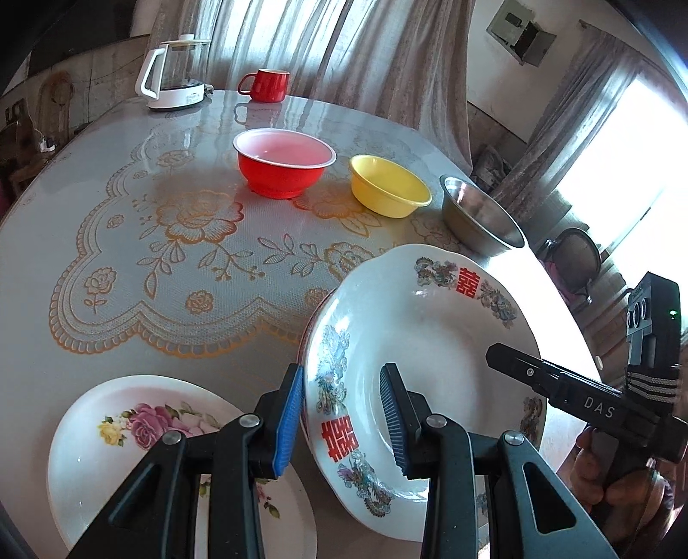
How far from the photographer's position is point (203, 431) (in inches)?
4.69

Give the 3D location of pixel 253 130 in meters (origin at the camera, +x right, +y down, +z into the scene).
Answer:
(-0.104, -0.200, 0.253)

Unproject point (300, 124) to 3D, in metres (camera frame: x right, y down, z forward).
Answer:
(-0.083, -0.352, 0.442)

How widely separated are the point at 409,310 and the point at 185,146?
37.1 cm

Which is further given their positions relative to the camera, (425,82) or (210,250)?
(425,82)

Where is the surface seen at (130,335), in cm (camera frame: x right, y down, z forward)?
(-14.5, 2.4, 13.8)

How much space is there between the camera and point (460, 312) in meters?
0.185

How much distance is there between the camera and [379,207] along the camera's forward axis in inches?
11.84

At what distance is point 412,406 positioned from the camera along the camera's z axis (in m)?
0.088

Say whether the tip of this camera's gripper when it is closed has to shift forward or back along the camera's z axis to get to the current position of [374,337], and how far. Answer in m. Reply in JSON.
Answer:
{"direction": "forward", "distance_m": 0.024}

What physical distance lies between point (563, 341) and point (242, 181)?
541 mm

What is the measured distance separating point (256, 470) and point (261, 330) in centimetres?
12.3

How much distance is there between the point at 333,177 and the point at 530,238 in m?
2.345

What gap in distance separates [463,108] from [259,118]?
177.6 cm

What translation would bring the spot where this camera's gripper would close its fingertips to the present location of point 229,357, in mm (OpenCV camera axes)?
(-73, 3, 29)

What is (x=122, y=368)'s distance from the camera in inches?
4.89

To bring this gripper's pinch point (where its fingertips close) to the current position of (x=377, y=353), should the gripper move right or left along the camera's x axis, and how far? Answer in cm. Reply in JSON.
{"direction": "right", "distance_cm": 2.1}

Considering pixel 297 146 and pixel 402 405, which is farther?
pixel 297 146

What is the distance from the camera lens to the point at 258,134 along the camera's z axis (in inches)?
10.15

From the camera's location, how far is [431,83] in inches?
48.67

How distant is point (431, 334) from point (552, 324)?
1.095 ft

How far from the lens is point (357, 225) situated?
0.288 m

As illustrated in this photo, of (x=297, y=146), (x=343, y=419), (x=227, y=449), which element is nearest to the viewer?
(x=227, y=449)

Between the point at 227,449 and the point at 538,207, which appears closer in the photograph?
the point at 227,449

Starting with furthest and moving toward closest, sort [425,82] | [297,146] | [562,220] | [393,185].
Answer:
[562,220] → [425,82] → [393,185] → [297,146]

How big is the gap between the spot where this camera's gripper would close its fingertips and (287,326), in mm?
71

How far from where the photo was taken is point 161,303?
16.0 centimetres
